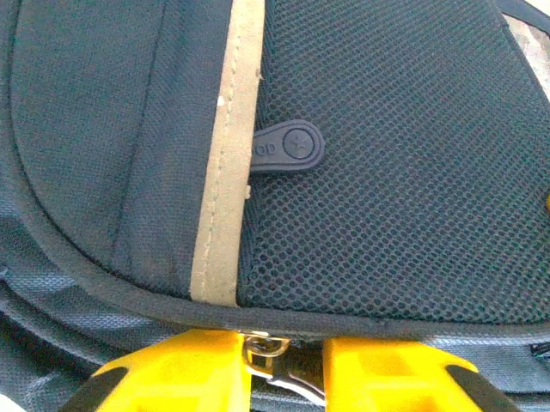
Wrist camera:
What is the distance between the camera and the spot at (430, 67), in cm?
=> 12
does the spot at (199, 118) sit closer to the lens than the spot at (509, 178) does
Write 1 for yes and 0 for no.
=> 1
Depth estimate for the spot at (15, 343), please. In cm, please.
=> 10
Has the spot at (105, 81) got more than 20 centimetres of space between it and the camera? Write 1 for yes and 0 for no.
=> 0
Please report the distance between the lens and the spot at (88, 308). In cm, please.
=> 9
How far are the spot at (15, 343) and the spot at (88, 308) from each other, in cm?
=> 3
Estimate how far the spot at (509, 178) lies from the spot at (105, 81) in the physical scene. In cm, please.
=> 13
